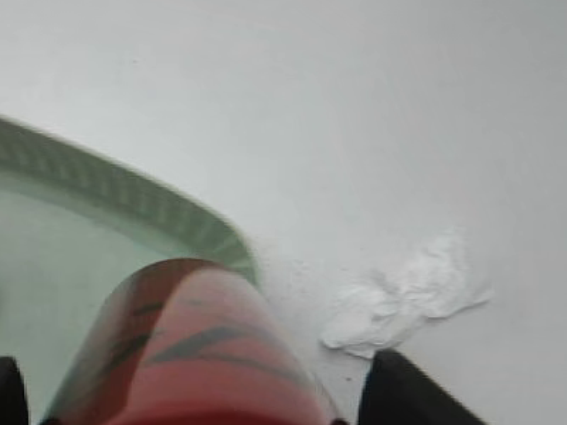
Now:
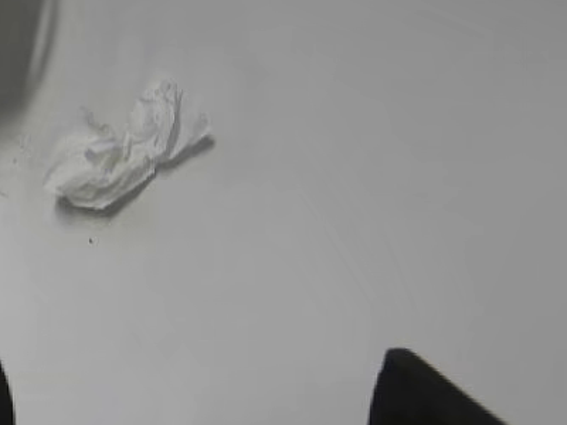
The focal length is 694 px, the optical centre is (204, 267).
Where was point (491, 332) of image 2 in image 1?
out of view
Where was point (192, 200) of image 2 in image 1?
[453, 355]
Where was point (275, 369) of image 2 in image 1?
out of view
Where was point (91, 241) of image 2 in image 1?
[347, 380]
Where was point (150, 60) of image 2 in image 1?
[439, 200]
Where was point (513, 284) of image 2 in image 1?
out of view
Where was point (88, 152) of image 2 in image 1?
[375, 316]
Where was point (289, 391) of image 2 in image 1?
out of view
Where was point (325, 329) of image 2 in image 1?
out of view
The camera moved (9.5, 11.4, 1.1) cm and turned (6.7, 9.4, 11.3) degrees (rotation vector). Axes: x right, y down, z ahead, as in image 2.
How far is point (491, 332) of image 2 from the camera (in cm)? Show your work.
Match in image 1: out of view, so can't triangulate
Depth by eye ≈ 41.6 cm
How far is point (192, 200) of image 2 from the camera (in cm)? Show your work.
Match in image 1: (453, 355)
Lens distortion: small
With the camera's turn undone = (453, 355) rotated by (-6.7, -9.4, -11.3) degrees = (354, 394)
Parallax in y = 394 − 200 = 194 px
Pixels from centre = 394 − 267 = 127 px
Depth = (focal length × move down − pixels from centre × move ahead) ÷ parallax = (694 × 11.4 − 127 × 1.1) ÷ 194 = (7911.6 − 139.7) ÷ 194 = 7771.9 ÷ 194 = 40.1 cm
